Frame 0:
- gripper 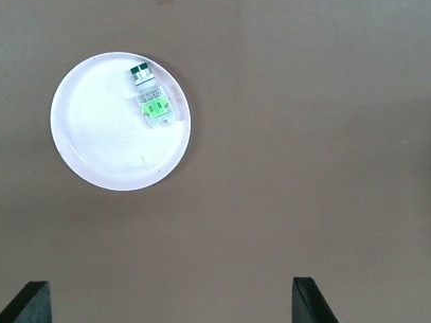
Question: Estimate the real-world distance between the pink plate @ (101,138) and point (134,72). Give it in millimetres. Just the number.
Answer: 107

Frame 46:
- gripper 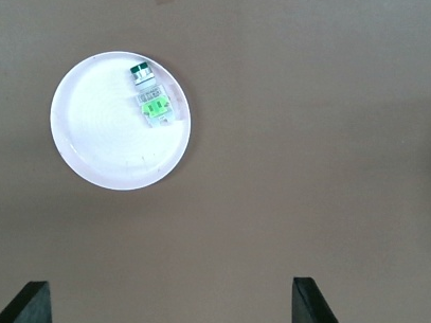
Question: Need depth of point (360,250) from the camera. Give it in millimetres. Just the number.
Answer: 612

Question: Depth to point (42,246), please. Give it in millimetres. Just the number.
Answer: 596

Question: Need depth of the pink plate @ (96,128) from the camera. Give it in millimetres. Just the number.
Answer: 550

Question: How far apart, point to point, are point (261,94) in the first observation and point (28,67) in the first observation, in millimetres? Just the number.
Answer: 313

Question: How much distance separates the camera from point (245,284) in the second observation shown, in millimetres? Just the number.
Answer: 620

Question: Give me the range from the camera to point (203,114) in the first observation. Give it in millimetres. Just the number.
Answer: 551

